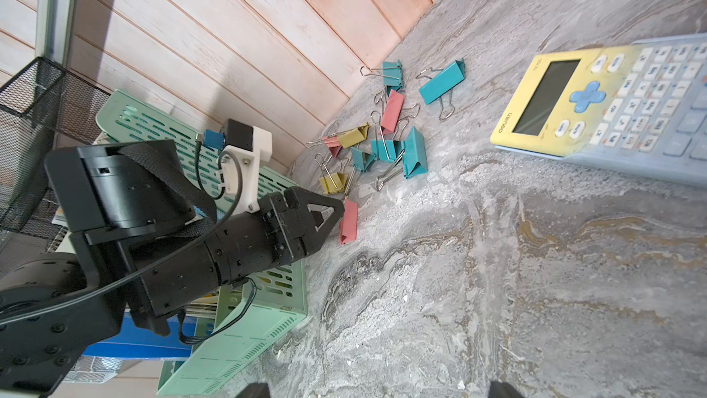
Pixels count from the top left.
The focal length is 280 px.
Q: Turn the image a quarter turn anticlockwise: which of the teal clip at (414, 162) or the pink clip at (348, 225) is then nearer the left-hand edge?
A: the teal clip
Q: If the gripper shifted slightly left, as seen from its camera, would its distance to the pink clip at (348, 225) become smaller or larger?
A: smaller
